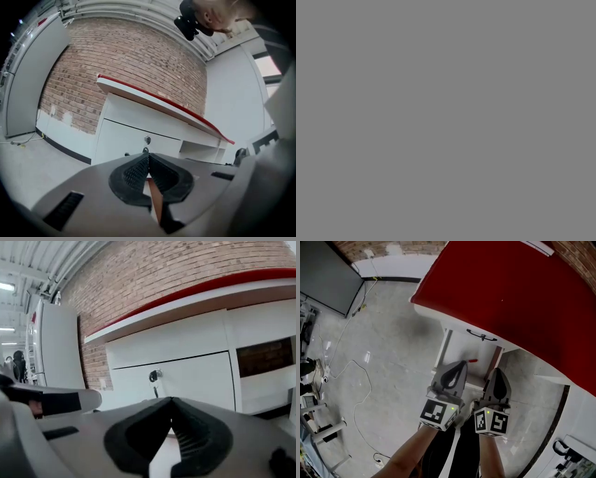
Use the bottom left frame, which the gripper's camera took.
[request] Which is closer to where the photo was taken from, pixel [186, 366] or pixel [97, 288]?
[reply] pixel [186, 366]
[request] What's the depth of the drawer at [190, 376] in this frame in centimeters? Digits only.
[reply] 19.7
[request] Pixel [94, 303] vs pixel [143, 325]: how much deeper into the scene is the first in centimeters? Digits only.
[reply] 103.9
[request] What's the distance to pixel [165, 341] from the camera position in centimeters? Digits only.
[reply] 21.5
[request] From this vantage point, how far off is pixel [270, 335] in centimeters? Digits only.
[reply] 11.2
